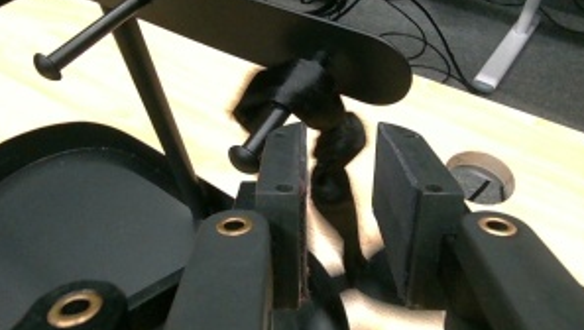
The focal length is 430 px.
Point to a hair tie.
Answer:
(323,120)

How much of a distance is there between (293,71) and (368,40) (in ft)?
0.088

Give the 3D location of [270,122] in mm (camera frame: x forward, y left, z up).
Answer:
(88, 4, 9)

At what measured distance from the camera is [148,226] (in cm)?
29.6

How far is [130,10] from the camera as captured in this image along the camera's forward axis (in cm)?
13.6

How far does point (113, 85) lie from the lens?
1.308 ft

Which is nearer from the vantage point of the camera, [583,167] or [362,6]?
[583,167]

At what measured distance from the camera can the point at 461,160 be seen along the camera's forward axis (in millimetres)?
319

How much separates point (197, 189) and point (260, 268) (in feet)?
0.698

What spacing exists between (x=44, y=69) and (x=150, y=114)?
0.308 ft

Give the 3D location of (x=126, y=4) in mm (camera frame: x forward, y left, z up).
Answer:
(135, 52, 51)

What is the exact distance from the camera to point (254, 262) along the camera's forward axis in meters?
0.064

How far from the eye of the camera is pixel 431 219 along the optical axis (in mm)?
75

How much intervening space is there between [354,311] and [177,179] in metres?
0.130

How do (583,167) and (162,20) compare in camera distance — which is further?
(583,167)

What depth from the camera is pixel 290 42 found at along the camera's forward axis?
12.1 centimetres

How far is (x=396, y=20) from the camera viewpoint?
60.86 inches

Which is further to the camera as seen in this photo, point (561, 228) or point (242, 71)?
point (242, 71)
